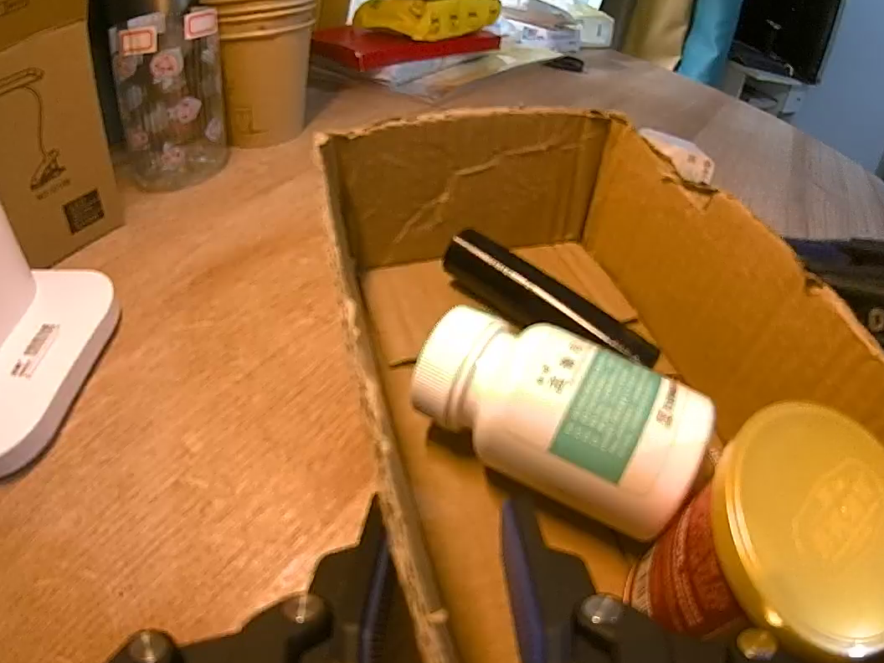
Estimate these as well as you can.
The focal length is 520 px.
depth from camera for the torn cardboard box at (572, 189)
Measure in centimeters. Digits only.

20.7

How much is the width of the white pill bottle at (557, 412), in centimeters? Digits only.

4.0

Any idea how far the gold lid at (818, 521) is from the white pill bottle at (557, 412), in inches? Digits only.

2.5

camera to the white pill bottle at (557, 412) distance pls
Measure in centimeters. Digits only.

11.8

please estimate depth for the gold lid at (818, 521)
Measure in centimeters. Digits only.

7.4

